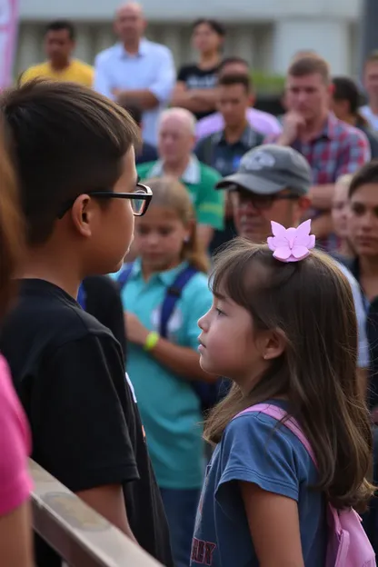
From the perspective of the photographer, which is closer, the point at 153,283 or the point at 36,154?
the point at 36,154

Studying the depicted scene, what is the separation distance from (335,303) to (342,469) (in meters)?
0.41

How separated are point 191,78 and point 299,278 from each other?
16530mm

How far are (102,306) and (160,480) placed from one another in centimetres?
250

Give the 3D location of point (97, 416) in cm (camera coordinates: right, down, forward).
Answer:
(-16, 24, 386)

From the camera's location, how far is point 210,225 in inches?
535

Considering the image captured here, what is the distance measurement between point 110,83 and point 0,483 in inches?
696

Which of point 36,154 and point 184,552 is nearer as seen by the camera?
point 36,154

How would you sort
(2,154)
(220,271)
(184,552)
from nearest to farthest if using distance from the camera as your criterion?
(2,154) < (220,271) < (184,552)

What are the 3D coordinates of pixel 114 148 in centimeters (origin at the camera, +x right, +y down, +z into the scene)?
(-15, -27, 434)

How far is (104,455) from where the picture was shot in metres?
3.84

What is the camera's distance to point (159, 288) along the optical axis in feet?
30.6

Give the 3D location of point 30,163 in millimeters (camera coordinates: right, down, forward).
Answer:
(-310, -236, 4227)

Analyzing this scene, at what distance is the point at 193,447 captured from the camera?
912 centimetres

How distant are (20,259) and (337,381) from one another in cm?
184

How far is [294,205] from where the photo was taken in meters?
8.95

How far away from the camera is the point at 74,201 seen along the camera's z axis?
4.27 m

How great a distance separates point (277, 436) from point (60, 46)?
53.9 feet

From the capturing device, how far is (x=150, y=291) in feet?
30.7

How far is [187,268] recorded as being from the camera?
935 cm

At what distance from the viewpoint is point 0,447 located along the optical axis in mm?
2750

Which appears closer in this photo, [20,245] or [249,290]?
[20,245]

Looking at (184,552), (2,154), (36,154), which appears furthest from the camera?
(184,552)
